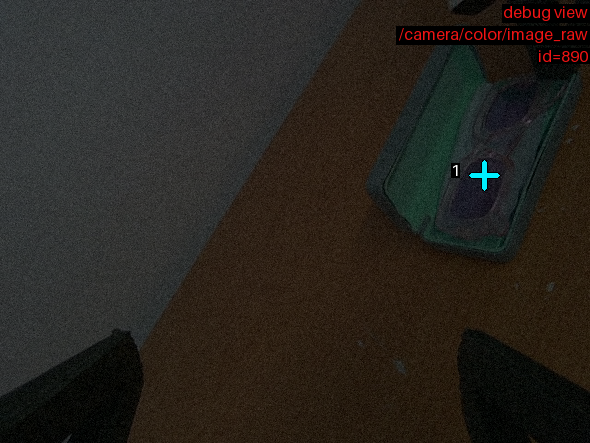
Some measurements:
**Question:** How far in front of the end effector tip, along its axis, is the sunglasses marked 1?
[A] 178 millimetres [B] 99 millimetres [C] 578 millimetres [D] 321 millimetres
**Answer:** A

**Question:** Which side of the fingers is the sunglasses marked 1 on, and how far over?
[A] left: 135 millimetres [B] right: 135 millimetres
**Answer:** B

